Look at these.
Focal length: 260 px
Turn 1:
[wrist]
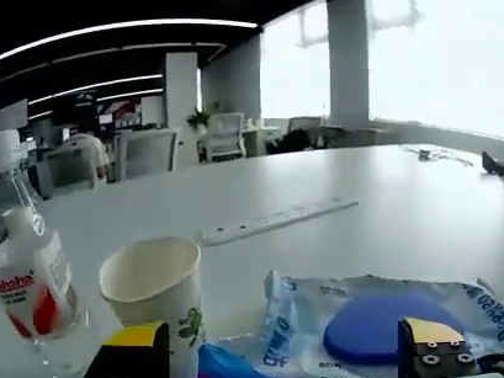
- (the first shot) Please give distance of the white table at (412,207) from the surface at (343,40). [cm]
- 304.2 cm.
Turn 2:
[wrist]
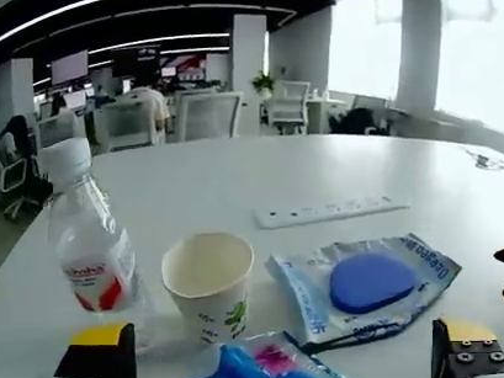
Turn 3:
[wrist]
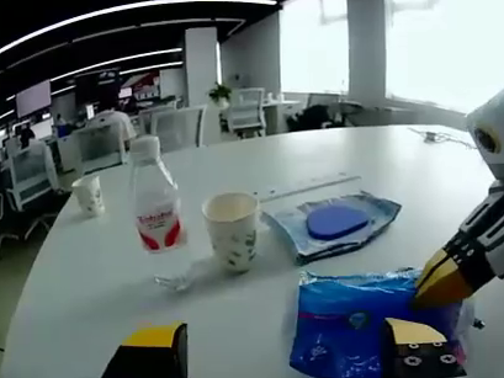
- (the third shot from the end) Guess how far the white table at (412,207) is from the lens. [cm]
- 42.1 cm.
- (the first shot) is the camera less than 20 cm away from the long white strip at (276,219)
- Nope.
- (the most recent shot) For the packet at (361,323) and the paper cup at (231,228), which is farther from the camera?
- The paper cup.
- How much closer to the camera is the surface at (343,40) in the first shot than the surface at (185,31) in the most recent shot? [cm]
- 221.2 cm.
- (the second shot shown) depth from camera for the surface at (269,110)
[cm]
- 306.4 cm.
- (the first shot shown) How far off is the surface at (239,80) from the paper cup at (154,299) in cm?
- 532.2 cm.
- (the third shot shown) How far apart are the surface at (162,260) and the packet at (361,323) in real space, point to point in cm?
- 21.1 cm.
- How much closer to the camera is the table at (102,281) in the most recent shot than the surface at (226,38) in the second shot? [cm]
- 524.3 cm.
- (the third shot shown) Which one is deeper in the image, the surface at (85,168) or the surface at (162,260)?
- The surface at (85,168).
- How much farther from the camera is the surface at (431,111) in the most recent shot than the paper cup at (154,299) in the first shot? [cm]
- 190.5 cm.
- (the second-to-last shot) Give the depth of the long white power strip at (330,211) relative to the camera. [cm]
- 41.5 cm.
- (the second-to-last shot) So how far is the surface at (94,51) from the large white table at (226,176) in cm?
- 634.3 cm.
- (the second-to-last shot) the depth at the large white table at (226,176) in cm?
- 56.8 cm.
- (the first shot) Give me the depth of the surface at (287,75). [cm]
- 376.3 cm.
